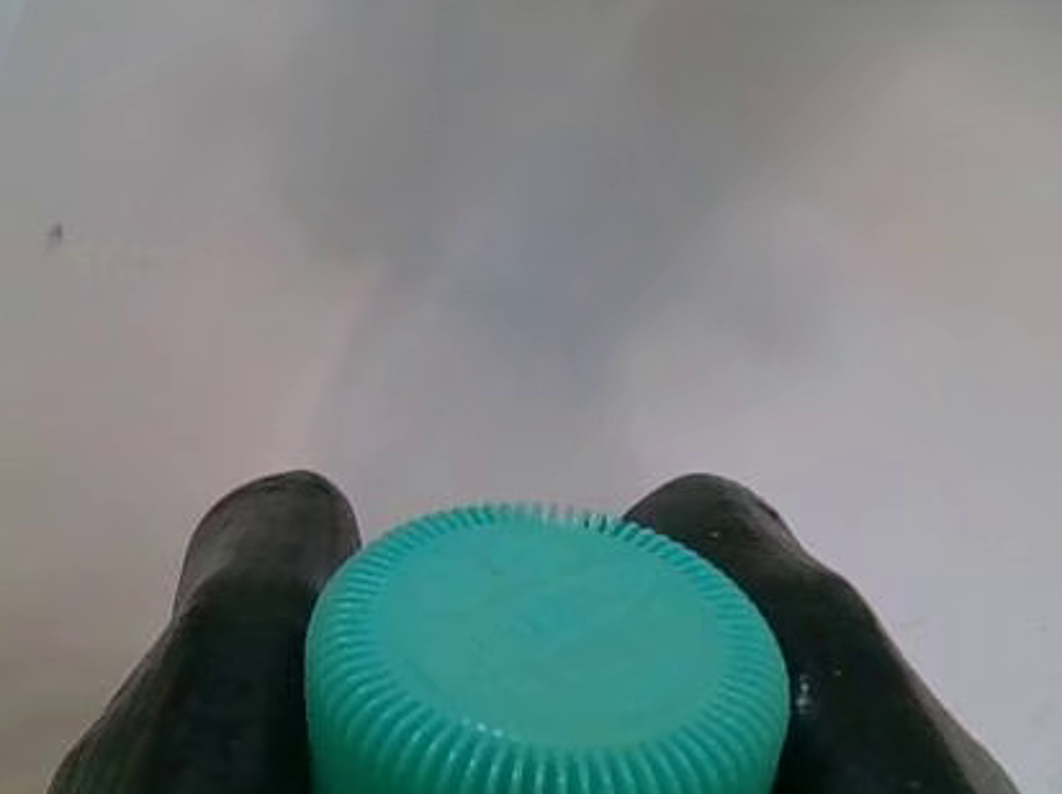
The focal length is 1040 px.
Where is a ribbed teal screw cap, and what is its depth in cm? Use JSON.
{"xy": [549, 692], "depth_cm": 6.2}
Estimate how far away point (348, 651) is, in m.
0.064
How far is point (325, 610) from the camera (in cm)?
6.8
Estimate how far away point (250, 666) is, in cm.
6.5
